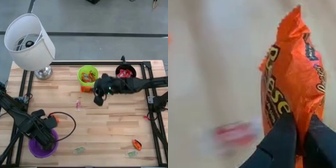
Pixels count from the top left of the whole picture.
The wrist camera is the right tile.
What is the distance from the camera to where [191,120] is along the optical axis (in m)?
0.33

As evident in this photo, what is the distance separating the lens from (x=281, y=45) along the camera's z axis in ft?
0.38

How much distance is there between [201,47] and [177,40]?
0.136ft

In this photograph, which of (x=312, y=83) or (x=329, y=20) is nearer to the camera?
(x=312, y=83)

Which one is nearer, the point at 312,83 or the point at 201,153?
the point at 312,83

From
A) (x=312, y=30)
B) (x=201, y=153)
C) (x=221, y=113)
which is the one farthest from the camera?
(x=312, y=30)

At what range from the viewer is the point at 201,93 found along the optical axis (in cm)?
35.3

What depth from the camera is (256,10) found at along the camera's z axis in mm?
425

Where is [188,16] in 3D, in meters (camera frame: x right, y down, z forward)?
(-0.100, -0.107, 0.430)

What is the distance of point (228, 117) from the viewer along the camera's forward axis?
33.0 centimetres

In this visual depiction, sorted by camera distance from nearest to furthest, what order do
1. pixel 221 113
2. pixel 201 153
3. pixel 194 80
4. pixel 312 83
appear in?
pixel 312 83 < pixel 201 153 < pixel 221 113 < pixel 194 80

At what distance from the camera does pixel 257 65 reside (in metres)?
0.37

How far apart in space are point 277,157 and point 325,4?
1.296 ft

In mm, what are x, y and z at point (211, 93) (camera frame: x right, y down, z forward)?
(-52, 12, 351)

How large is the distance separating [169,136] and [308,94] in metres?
0.26

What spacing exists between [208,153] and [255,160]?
254 millimetres

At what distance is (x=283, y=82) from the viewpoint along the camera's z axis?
0.11 metres

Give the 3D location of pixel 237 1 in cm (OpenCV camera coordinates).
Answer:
(-2.4, -13.5, 43.9)

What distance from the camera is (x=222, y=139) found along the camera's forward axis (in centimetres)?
31.6

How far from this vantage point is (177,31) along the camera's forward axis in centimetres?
41.6

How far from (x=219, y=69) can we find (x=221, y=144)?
0.351 feet

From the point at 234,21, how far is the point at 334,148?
0.37m

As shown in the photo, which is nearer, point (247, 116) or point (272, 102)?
point (272, 102)
